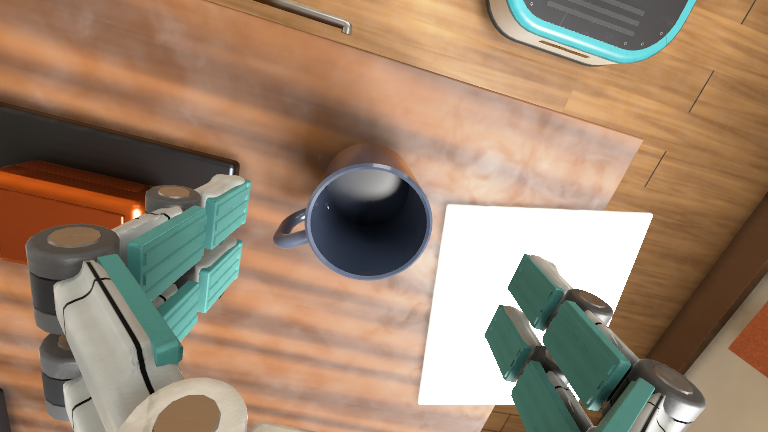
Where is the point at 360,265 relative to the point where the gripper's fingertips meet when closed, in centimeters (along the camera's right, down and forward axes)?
(-1.6, 1.7, 11.0)

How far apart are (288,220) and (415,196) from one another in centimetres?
11.2

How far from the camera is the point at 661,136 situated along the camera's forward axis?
3.550ft

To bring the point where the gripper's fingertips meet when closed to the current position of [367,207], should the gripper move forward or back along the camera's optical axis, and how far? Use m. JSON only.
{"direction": "forward", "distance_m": 0.172}

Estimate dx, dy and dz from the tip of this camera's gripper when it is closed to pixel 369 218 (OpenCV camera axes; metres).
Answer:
(-0.012, -0.019, 0.176)

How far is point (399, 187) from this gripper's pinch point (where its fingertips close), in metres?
0.174

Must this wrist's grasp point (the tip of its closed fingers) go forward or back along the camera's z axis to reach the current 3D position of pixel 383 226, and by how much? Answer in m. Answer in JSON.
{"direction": "forward", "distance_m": 0.172}

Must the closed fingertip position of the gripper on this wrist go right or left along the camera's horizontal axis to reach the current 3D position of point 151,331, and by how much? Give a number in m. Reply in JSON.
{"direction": "left", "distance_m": 0.037}

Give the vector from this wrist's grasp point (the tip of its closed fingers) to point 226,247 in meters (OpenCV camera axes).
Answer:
(-0.062, -0.009, -0.014)

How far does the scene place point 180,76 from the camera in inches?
10.76

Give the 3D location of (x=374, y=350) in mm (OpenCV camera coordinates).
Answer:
(-12, 163, 395)

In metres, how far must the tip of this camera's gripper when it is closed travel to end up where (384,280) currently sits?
0.217

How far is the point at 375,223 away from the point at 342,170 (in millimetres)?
121

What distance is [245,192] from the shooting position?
129 millimetres

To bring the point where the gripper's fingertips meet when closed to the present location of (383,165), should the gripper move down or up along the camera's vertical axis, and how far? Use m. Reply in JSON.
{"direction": "up", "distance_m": 0.055}

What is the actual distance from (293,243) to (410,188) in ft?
0.393

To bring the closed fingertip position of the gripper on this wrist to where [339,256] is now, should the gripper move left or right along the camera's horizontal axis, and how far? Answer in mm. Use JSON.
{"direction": "left", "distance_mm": 33}

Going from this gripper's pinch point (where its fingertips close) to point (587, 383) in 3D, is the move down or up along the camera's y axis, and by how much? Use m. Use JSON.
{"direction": "down", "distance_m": 0.027}

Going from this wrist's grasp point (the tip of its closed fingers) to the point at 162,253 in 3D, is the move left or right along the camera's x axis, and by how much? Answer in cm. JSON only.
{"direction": "left", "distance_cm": 5.4}

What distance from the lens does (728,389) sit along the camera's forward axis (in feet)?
3.875
